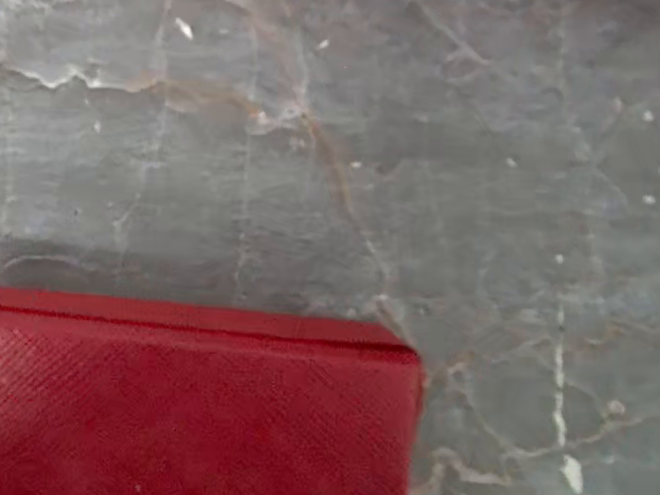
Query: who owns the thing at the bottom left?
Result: can't tell from the photo
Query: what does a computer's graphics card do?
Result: it renders the images and video that get shown on the screen.
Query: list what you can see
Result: red textured case-like item, grey veined stone-look surface
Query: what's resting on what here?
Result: a red textured item is lying on a grey marbled surface.
Query: What's the as-the-crow-flies distance from the point seen at (149, 424) to pixel (57, 437)? Tell me briefly.
Result: The distance is about 1.5 cm.
